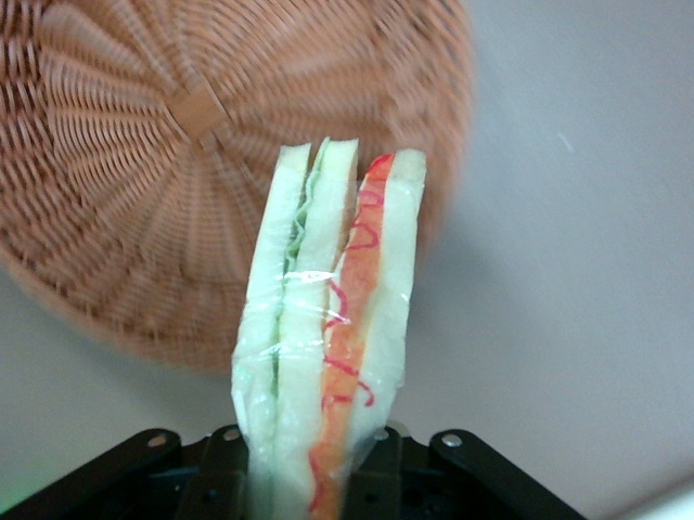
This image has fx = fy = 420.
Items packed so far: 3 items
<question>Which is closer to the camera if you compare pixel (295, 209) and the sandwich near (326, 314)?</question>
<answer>sandwich near (326, 314)</answer>
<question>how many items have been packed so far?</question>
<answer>3 items.</answer>
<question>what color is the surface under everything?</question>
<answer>Plain light grey or white.</answer>
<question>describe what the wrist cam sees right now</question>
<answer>A plastic-wrapped sandwich with a reddish-orange filling is between the black gripper fingers at the bottom of the view. Behind it is a round, tan woven basket on a plain pale surface.</answer>
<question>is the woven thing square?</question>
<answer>No, it's round.</answer>
